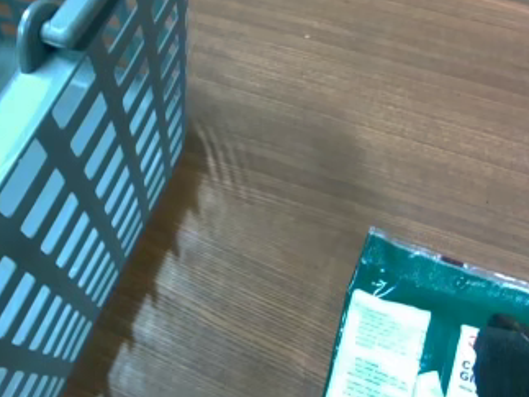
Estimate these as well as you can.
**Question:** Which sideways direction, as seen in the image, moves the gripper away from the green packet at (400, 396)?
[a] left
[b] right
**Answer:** a

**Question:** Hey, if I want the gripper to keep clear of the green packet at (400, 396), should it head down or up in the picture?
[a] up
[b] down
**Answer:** a

